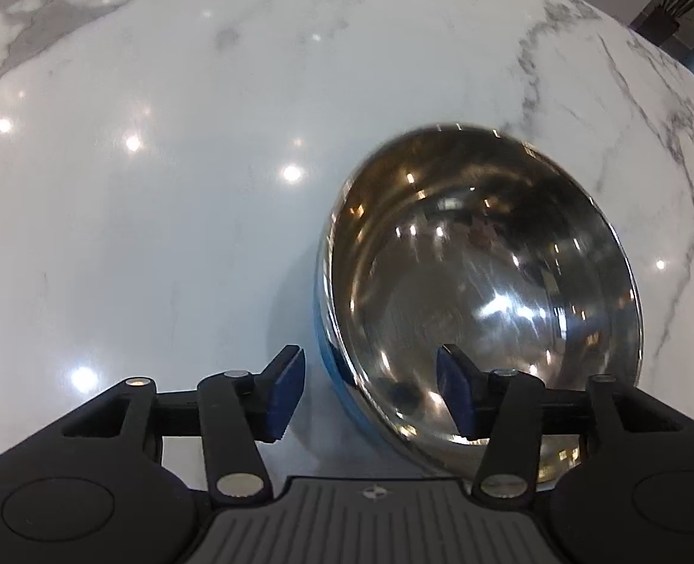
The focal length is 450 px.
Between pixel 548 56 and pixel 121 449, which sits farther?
pixel 548 56

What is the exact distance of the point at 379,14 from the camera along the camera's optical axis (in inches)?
11.09

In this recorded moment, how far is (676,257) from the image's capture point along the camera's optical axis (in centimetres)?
29.0

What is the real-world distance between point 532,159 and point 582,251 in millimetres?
44

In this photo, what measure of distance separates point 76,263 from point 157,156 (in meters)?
0.065

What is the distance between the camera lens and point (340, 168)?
22.3 centimetres

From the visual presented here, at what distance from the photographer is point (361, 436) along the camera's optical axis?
17.9 centimetres

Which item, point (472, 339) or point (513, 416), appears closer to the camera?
point (513, 416)

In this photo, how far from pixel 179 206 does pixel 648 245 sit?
315 mm

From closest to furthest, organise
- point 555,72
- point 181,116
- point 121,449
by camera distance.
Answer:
point 121,449 → point 181,116 → point 555,72

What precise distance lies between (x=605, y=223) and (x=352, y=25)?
0.697 ft

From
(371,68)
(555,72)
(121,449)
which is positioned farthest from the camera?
(555,72)

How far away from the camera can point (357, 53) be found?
10.17 inches

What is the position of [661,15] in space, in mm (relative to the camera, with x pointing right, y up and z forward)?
(1214, 1011, 1185)

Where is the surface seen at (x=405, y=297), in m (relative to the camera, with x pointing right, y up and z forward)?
(0.021, -0.006, 0.163)

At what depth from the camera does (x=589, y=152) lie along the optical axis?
0.297 meters

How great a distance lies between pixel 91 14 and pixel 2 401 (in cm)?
23.0

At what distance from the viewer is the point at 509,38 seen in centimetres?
32.3

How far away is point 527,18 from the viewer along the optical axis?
35.0 centimetres

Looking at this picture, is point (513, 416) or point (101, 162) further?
point (101, 162)

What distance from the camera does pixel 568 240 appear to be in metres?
0.170

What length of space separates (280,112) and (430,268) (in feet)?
0.399

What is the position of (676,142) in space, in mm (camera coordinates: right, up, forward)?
(348, 142, 364)
